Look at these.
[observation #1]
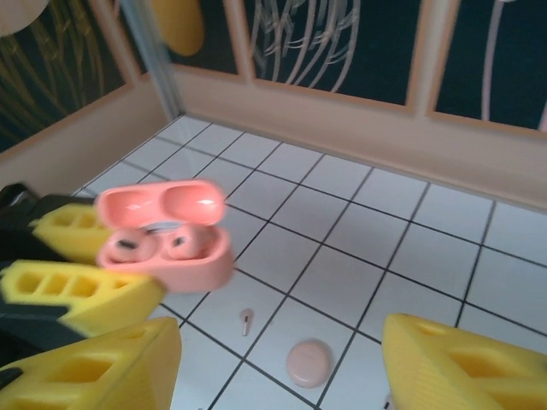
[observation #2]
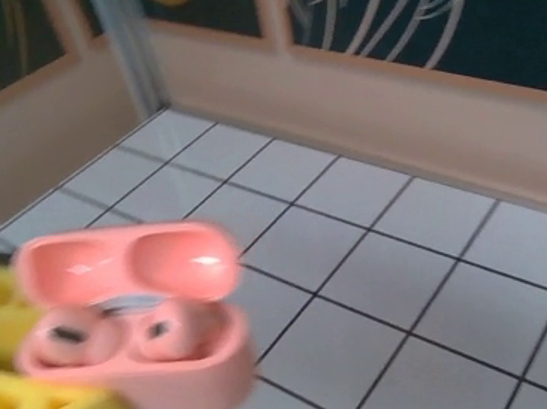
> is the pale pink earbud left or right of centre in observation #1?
Left.
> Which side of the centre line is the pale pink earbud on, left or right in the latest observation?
Left.
